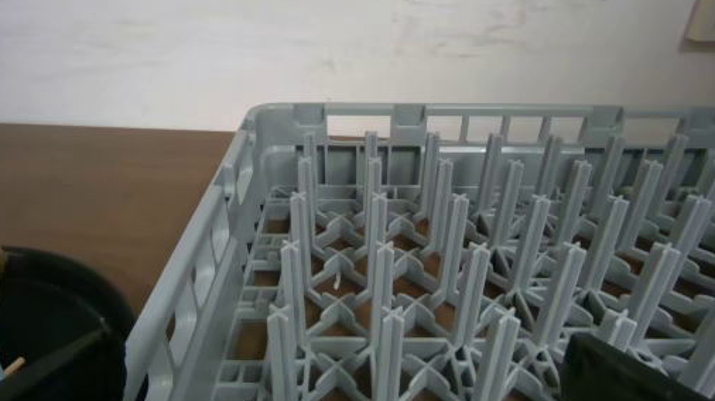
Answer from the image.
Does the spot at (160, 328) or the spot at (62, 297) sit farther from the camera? the spot at (62, 297)
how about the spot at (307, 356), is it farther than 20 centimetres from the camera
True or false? true
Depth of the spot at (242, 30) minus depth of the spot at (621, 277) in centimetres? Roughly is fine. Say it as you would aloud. twenty centimetres
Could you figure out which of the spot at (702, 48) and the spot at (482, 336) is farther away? the spot at (702, 48)
